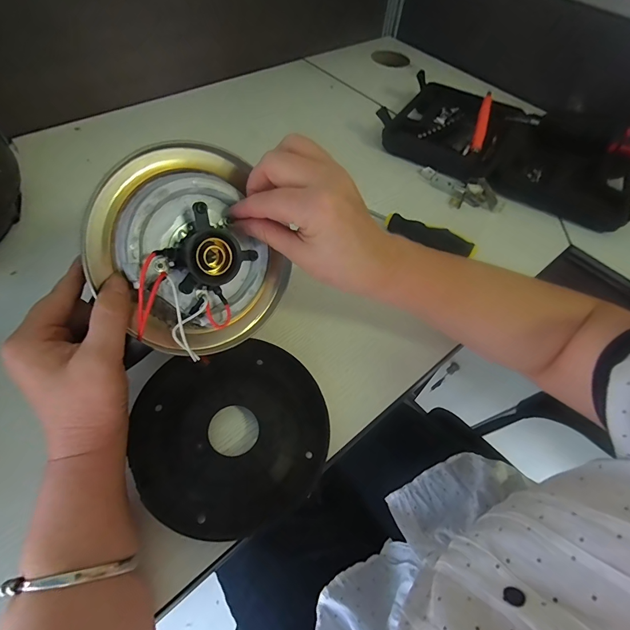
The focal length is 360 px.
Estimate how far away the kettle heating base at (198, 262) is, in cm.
24.8
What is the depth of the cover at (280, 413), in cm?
27.5
